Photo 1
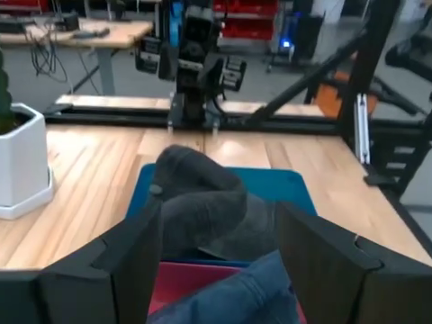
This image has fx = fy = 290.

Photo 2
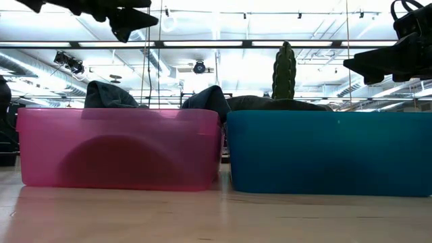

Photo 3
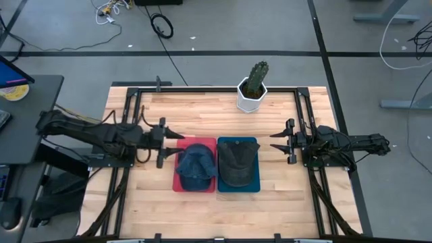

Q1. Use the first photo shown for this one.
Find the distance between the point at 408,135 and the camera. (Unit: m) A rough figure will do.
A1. 0.77 m

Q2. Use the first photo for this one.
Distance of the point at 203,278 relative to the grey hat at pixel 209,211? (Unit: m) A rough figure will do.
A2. 0.08 m

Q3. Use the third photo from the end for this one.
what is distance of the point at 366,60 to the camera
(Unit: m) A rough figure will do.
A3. 0.68 m

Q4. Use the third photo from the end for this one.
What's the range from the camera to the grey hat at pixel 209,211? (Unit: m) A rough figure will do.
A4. 0.34 m

